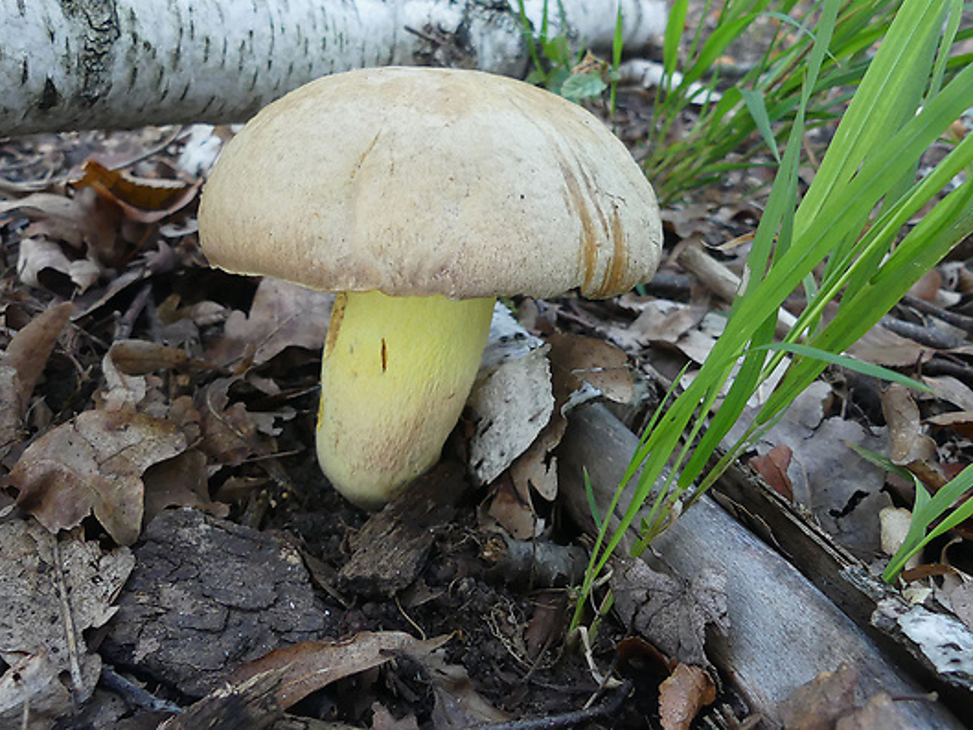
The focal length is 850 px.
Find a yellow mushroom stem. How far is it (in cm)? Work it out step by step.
Pixel: (394, 387)
Opposite edges: (346, 497), (434, 296)
Size in the image = √((434 - 346)² + (497 - 296)²) = 219 px
True size ≈ 5.8 cm
Distance from the camera = focal length × true size / size in the image = 850 × 5.8 / 219 = 22.5 cm
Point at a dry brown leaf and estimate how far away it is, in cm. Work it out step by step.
Pixel: (94, 469)
Opposite edges: (17, 502), (183, 433)
Size in the image = √((183 - 17)² + (502 - 433)²) = 180 px
True size ≈ 4.4 cm
Distance from the camera = focal length × true size / size in the image = 850 × 4.4 / 180 = 20.8 cm
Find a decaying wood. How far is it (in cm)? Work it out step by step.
Pixel: (403, 534)
Opposite edges: (352, 593), (460, 466)
Size in the image = √((460 - 352)² + (593 - 466)²) = 167 px
True size ≈ 4.4 cm
Distance from the camera = focal length × true size / size in the image = 850 × 4.4 / 167 = 22.4 cm
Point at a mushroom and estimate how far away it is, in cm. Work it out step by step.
Pixel: (423, 238)
Opposite edges: (324, 352), (596, 120)
Size in the image = √((596 - 324)² + (352 - 120)²) = 358 px
True size ≈ 7.8 cm
Distance from the camera = focal length × true size / size in the image = 850 × 7.8 / 358 = 18.5 cm
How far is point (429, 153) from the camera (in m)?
0.18
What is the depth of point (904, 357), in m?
0.27
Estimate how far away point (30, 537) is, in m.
0.20
